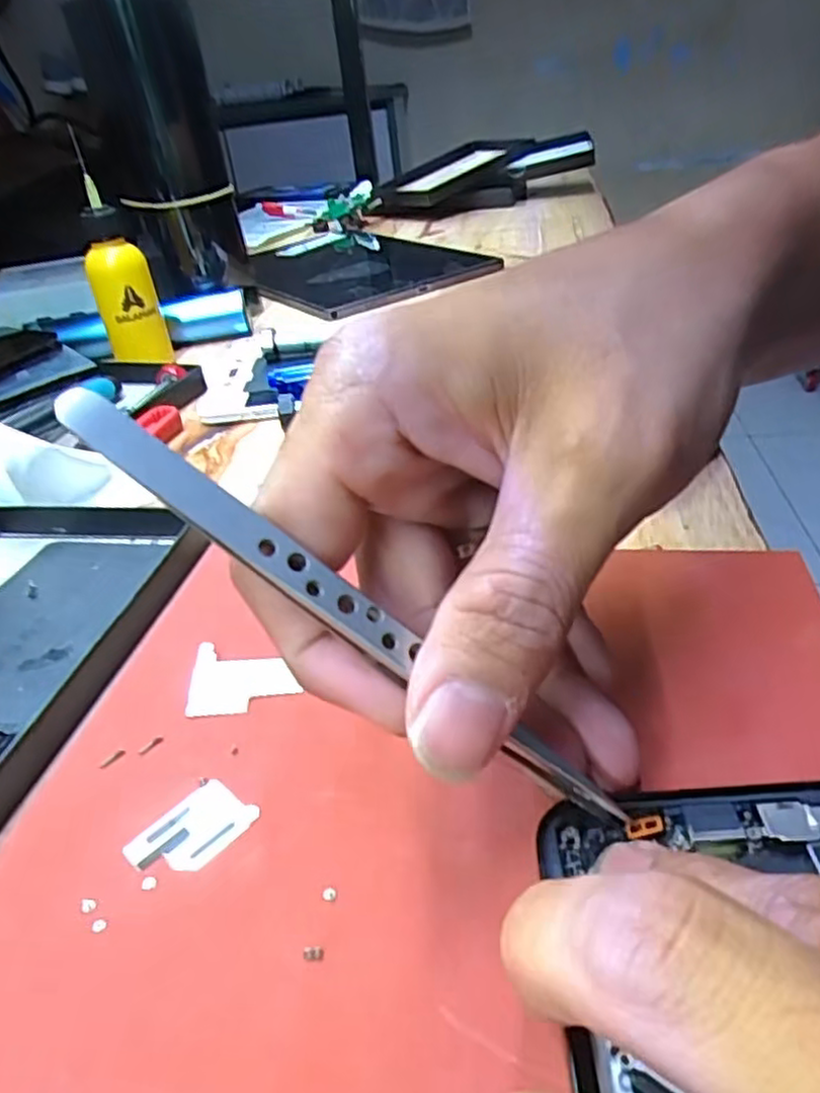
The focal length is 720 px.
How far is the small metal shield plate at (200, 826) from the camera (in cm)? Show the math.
Edges: (137, 870), (233, 793)
True span across the line of sight ≈ 2.7 cm
Span in the image = √((233 - 137)² + (870 - 793)²) = 123 px
Distance = focal length · true span / span in the image = 720 · 2.7 / 123 = 15.8 cm
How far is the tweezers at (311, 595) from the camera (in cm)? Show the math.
Edges: (60, 394), (626, 820)
True span across the line of sight ≈ 13.5 cm
Span in the image = √((626 - 60)² + (820 - 394)²) = 708 px
Distance = focal length · true span / span in the image = 720 · 13.5 / 708 = 13.7 cm
